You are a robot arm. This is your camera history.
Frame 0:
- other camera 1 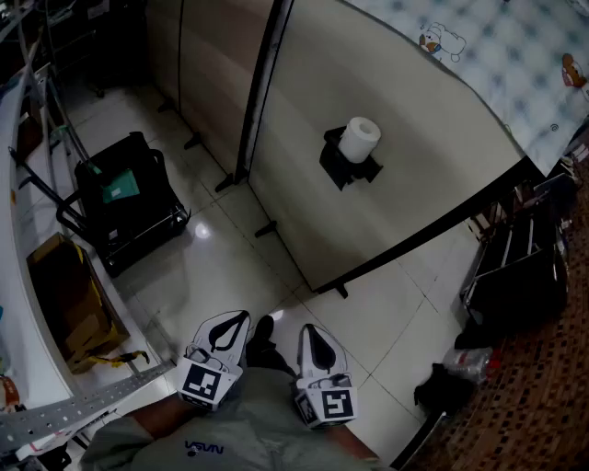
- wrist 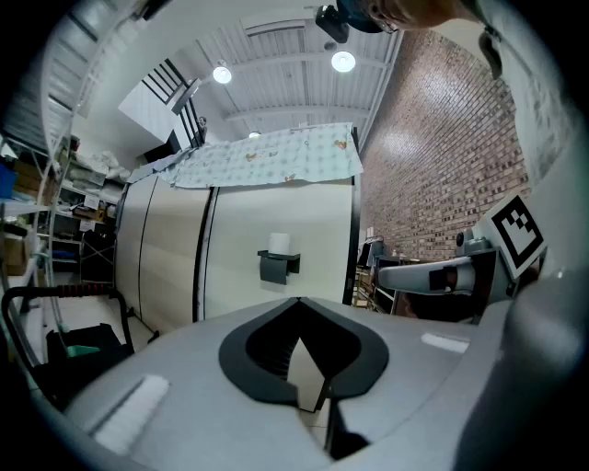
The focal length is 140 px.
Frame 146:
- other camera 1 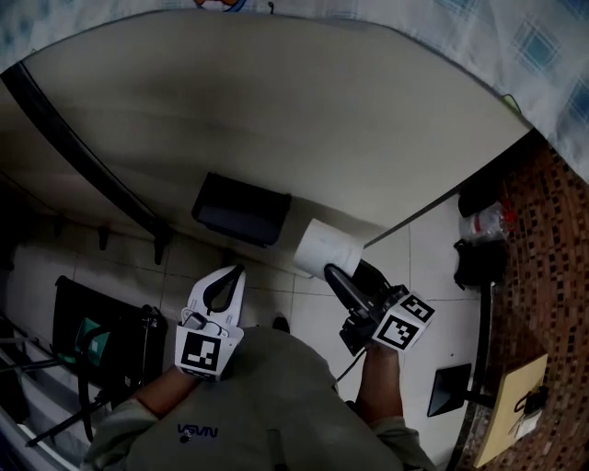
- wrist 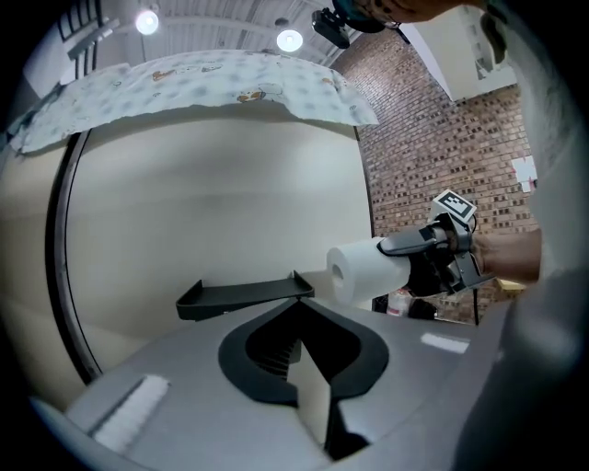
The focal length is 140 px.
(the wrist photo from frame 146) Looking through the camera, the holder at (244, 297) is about 0.18 meters away.
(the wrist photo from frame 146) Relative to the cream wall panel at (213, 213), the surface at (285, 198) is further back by 0.04 meters.
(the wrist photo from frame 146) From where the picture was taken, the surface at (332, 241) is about 0.30 meters away.
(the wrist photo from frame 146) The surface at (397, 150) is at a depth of 1.45 meters.
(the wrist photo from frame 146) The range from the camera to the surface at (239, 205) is 0.25 meters.
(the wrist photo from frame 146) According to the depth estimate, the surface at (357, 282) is 0.16 meters from the camera.
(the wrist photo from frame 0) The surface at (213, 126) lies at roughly 3.49 meters from the camera.
